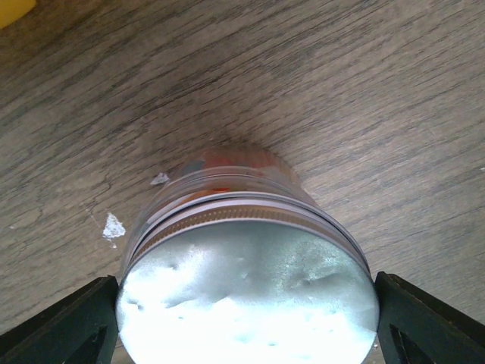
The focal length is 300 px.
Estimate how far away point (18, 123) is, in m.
0.151
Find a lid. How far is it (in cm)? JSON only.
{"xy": [239, 291], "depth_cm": 8.6}
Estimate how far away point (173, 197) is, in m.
0.108
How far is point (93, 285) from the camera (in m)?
0.083
